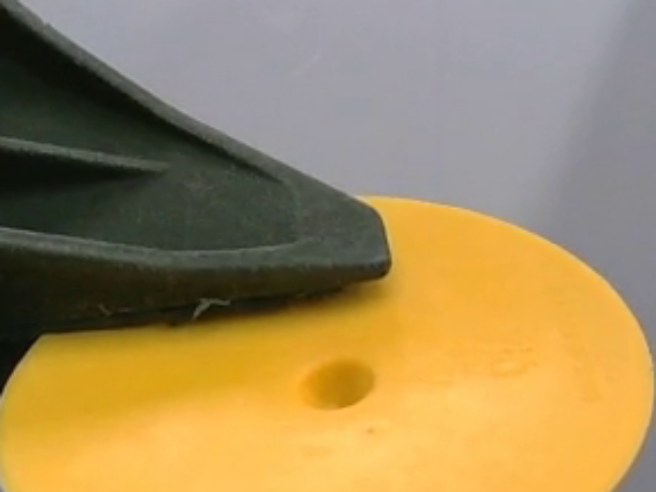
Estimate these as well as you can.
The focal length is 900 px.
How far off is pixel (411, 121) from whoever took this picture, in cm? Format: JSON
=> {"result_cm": 61.9}
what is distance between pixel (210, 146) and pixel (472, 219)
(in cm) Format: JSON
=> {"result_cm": 3.8}
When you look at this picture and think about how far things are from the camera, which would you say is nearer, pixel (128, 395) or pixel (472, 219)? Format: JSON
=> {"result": "pixel (128, 395)"}
